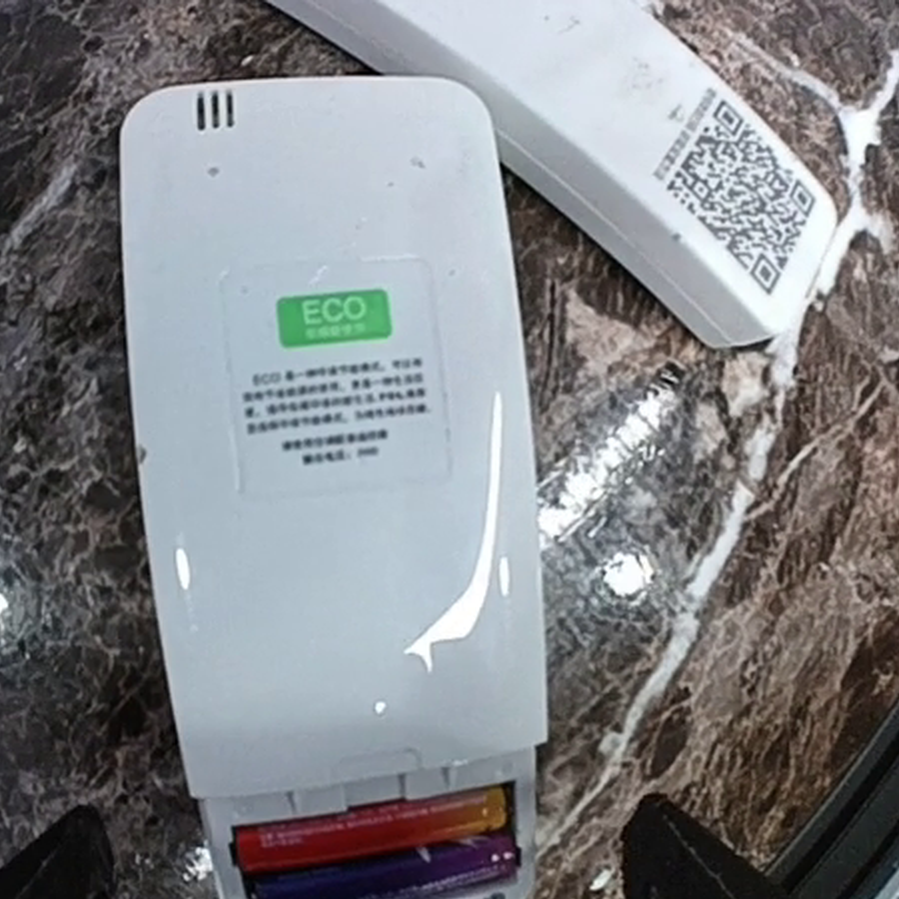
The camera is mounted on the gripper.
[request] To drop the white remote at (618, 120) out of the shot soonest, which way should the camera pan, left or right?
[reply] left
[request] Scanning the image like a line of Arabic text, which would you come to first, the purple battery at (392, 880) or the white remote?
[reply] the white remote
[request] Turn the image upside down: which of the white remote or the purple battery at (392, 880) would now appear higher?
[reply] the purple battery
